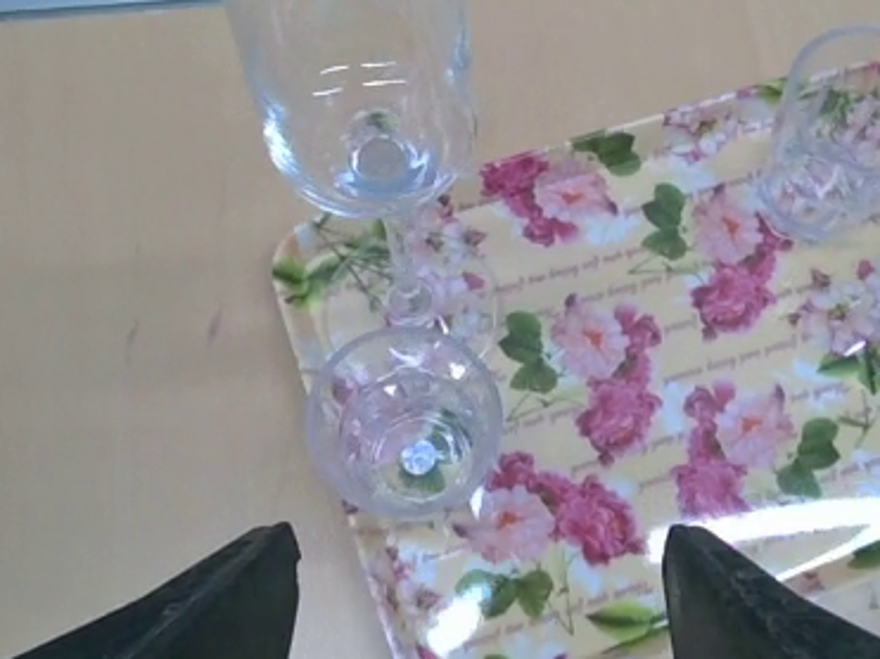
Is advancing the gripper 26 cm enough to take its fingertips past the floral tray at (x=696, y=368)?
Yes.
Considering only the image, should the floral tray at (x=696, y=368) be slid left or right to align with the gripper?
Left.
